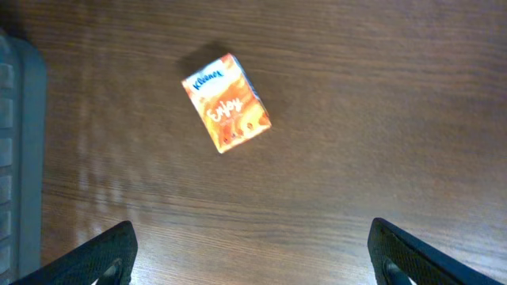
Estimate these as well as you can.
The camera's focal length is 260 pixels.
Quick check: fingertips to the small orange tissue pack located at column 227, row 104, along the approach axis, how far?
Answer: Roughly 0.152 m.
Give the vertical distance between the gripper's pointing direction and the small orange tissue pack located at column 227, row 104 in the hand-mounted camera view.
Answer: Up by 0.002 m.
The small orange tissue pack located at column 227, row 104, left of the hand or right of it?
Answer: Left.
